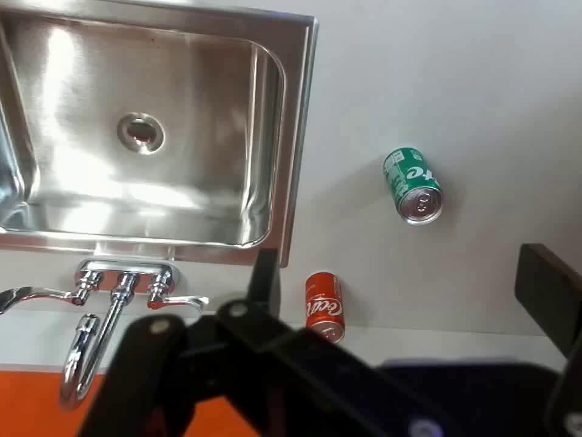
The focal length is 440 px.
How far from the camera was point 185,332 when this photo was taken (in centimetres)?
11.2

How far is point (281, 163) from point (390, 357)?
38.0 cm

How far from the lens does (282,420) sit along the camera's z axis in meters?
0.102

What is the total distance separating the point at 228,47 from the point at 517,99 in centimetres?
37.3

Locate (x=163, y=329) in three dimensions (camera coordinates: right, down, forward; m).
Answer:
(-0.030, 0.027, 0.108)

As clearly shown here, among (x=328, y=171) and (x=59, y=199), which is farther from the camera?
(x=59, y=199)

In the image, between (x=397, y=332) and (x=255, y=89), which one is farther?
(x=397, y=332)

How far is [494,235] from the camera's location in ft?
2.134

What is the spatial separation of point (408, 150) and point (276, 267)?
1.523 feet

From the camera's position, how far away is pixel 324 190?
61.3 centimetres

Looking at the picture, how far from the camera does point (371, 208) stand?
626mm

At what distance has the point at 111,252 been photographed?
70.1 cm

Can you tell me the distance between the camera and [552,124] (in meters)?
0.550

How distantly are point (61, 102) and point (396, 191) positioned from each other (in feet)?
1.592

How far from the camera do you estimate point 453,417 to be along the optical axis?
0.080m

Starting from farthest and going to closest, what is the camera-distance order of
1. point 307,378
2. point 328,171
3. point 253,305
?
point 328,171 → point 253,305 → point 307,378

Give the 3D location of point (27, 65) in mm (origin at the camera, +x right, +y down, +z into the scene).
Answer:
(-354, -207, 621)

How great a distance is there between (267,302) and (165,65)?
564mm

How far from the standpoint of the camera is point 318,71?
522 mm

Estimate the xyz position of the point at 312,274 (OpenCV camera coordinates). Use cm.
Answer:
(3.4, 8.8, 69.9)

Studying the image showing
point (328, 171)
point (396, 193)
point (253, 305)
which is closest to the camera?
point (253, 305)

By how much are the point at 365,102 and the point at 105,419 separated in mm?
506

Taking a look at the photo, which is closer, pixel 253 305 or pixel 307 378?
pixel 307 378
